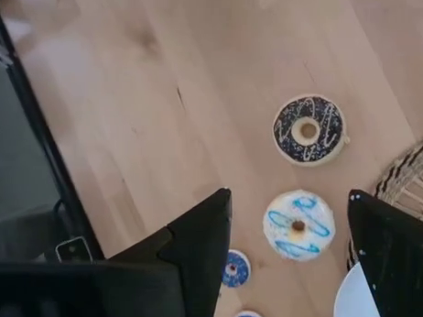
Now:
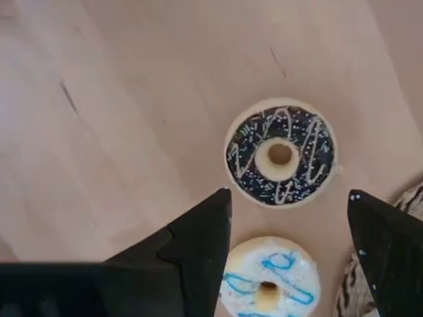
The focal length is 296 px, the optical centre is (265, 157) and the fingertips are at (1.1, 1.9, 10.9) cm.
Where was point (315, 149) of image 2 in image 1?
[329, 123]
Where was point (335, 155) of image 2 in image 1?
[343, 128]
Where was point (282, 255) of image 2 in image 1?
[308, 198]
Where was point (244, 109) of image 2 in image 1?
[286, 100]
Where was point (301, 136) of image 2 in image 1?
[321, 115]
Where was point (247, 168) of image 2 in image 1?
[286, 135]
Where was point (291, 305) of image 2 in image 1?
[313, 237]
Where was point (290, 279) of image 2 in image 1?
[313, 216]
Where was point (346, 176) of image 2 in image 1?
[354, 147]
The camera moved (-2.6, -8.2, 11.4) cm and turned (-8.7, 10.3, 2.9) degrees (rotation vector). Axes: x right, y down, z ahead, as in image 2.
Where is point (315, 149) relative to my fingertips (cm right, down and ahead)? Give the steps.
Match in image 1: (329, 123)
Lens distortion: small
With the camera's turn undone = (329, 123) rotated by (8.7, -10.3, -2.9) degrees = (273, 76)
Shift in y = 76 − 149 = -73 px
Pixels from centre = 76 − 157 = -81 px
Depth = (focal length × move down − pixels from centre × move ahead) / shift = (296 × (-8.2) − (-81) × 11.4) / (-73) = (-2427.2 − (-923.4)) / (-73) = -1503.8 / (-73) = 20.6 cm
Right of the camera = (x − centre x) × depth / focal length = (315 − 265) × 20.6 / 296 = 3.5 cm
Down from the camera = (y − centre y) × depth / focal length = (149 − 157) × 20.6 / 296 = -0.6 cm
Offset = (right, down, depth) − fingertips = (3.5, -0.6, 20.6) − (1.1, 1.9, 10.9) = (2.4, -2.5, 9.7) cm
If I closed now, would that point be between the fingertips? no
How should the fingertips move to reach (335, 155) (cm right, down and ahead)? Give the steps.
Match in image 1: (343, 128)
Lens distortion: small
With the camera's turn undone = (343, 128) rotated by (8.7, -10.3, -2.9) degrees = (287, 80)
Shift in y = 80 − 155 = -75 px
Pixels from centre = 80 − 157 = -77 px
Depth = (focal length × move down − pixels from centre × move ahead) / shift = (296 × (-8.2) − (-77) × 11.4) / (-75) = (-2427.2 − (-877.8)) / (-75) = -1549.4 / (-75) = 20.7 cm
Right of the camera = (x − centre x) × depth / focal length = (335 − 265) × 20.7 / 296 = 4.9 cm
Down from the camera = (y − centre y) × depth / focal length = (155 − 157) × 20.7 / 296 = -0.1 cm
Offset = (right, down, depth) − fingertips = (4.9, -0.1, 20.7) − (1.1, 1.9, 10.9) = (3.8, -2.0, 9.8) cm
If I closed now, would that point be between the fingertips? no
